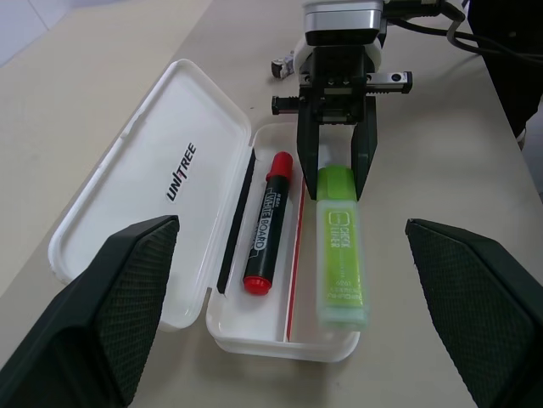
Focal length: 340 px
Q: Test: the lime-green highlighter at (x=340, y=246) width greater than 1cm? Answer yes or no.
A: Yes
Q: Of the red marker at (x=265, y=223) and the lime-green highlighter at (x=340, y=246), which is a longer way from the camera?
A: The red marker
Q: Compute the norm of the vector from the red marker at (x=265, y=223) to the lime-green highlighter at (x=340, y=246).
A: 6.1cm
